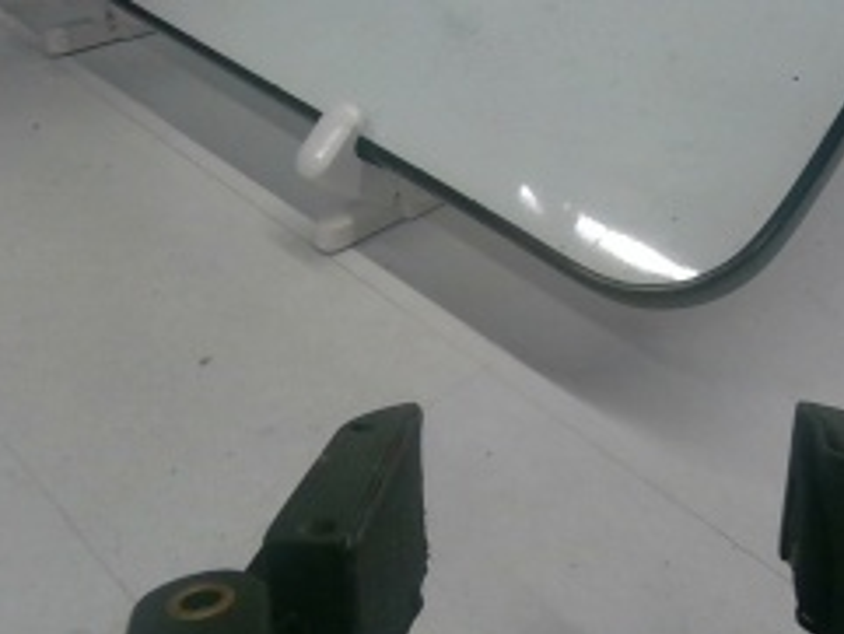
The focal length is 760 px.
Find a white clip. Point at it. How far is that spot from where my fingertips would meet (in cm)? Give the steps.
Where the fingertips would meet: pixel (598, 463), depth ≈ 11.2 cm
White clip: pixel (386, 201), depth ≈ 22.1 cm
Ahead = object depth − fingertip depth = 22.1 − 11.2 = 10.9 cm
Right of the fingertips ≈ -5.3 cm
Down from the fingertips ≈ -7.0 cm
Straight-line distance = √(ahead² + right² + down²) = √(10.9² + (-5.3)² + (-7.0)²) = 14.0 cm
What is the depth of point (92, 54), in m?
0.290
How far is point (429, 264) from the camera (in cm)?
21.9
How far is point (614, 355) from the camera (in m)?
0.199
